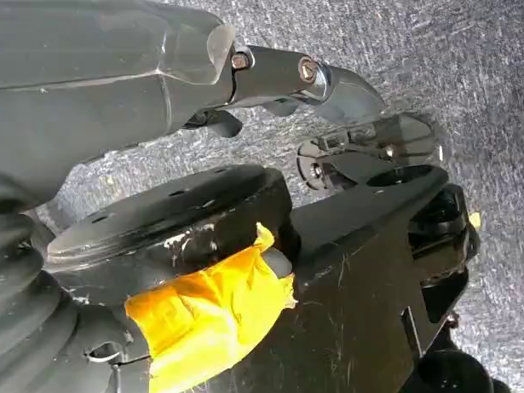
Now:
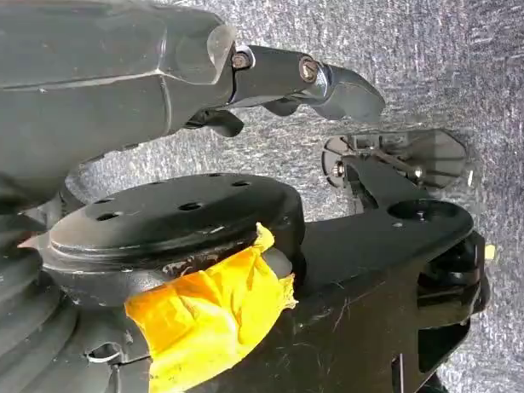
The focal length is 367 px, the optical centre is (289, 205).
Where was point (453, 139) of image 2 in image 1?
[417, 120]
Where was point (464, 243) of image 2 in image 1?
[444, 193]
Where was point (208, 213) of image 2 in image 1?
[197, 194]
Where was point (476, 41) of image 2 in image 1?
[416, 26]
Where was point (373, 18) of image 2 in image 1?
[317, 24]
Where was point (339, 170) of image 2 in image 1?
[316, 171]
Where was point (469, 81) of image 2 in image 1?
[419, 63]
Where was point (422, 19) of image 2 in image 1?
[362, 16]
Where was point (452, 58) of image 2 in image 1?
[398, 46]
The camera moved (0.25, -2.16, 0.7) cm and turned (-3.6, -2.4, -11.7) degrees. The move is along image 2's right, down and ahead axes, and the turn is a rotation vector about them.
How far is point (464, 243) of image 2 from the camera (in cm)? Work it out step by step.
Match in image 1: (444, 193)
Lens distortion: small
With the camera's turn undone = (444, 193) rotated by (3.6, 2.4, 11.7) degrees = (464, 204)
Shift in y = 204 - 243 = -39 px
Pixels from centre = 204 - 205 = -1 px
Depth = (focal length · move down - pixels from centre · move ahead) / shift = (367 · (-2.16) - (-1) · 0.7) / (-39) = (-792.72 - (-0.7)) / (-39) = -792.02 / (-39) = 20.3 cm
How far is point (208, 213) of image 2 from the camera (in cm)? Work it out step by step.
Match in image 1: (197, 194)
Lens distortion: small
With the camera's turn undone = (197, 194) rotated by (3.6, 2.4, 11.7) degrees = (219, 154)
Shift in y = 154 - 213 = -59 px
Pixels from centre = 154 - 205 = -51 px
Depth = (focal length · move down - pixels from centre · move ahead) / shift = (367 · (-2.16) - (-51) · 0.7) / (-59) = (-792.72 - (-35.7)) / (-59) = -757.02 / (-59) = 12.8 cm
